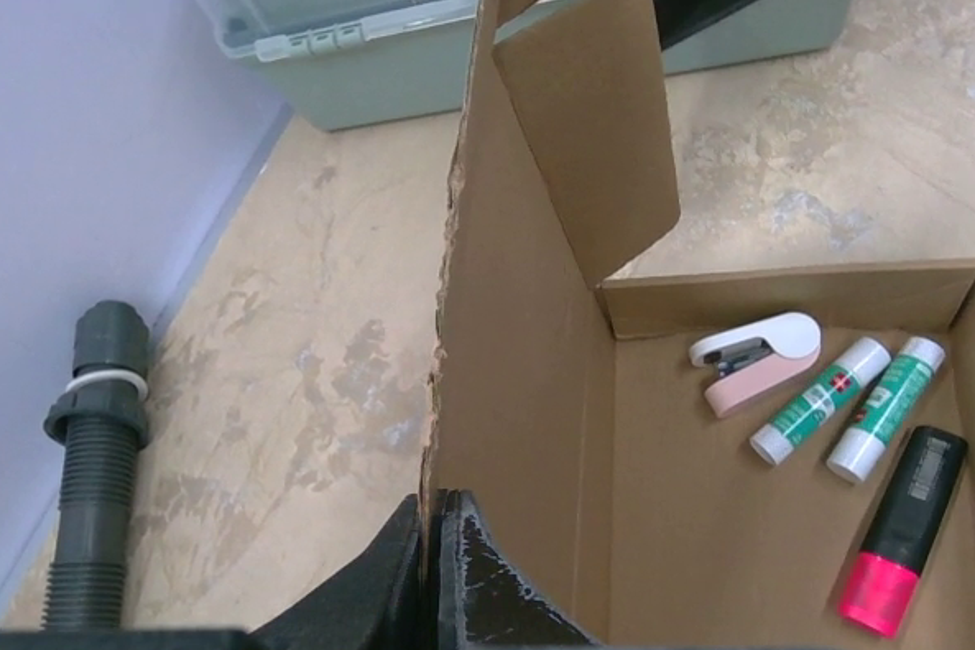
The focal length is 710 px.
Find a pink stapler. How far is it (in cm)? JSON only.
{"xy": [762, 352], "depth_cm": 38.3}
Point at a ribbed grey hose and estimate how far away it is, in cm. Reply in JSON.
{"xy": [97, 427], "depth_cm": 49.7}
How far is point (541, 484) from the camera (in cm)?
24.0
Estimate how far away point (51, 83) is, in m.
0.48
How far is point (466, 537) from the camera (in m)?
0.12
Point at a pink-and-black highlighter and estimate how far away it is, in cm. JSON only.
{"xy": [906, 522], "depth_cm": 33.2}
